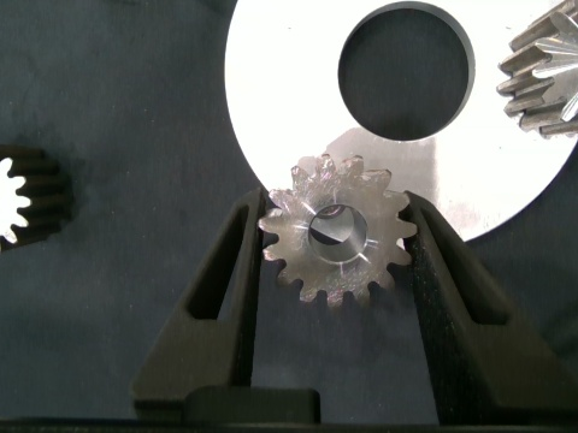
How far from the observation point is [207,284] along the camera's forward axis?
87 millimetres

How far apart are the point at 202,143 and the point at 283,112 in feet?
0.122

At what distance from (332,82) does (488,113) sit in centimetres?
5.8

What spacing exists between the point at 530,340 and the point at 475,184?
8.5 centimetres

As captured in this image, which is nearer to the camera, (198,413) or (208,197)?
(198,413)

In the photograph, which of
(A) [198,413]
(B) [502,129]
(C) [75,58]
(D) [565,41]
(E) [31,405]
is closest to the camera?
(A) [198,413]

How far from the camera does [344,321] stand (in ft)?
0.553

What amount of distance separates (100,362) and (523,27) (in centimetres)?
22.2

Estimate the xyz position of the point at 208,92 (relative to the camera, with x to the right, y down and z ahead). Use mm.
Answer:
(-32, -51, 159)

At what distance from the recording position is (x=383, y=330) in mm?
167

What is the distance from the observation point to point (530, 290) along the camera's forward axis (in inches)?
6.27

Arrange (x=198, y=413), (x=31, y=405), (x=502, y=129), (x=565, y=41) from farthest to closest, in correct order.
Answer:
(x=31, y=405) → (x=502, y=129) → (x=565, y=41) → (x=198, y=413)

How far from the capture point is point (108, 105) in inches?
6.46

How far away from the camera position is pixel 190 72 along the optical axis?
15.9cm

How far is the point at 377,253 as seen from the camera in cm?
10.4

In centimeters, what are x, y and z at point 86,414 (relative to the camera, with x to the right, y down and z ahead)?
(-9.6, 9.4, 18.6)

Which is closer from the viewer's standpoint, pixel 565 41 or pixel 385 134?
pixel 565 41

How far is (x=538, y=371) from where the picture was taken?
0.067 meters

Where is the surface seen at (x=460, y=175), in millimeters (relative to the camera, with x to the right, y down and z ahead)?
(65, -16, 145)

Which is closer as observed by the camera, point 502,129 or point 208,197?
point 502,129

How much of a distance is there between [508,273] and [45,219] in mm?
191

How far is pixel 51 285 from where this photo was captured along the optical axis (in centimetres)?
17.8

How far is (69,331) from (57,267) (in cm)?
3.0
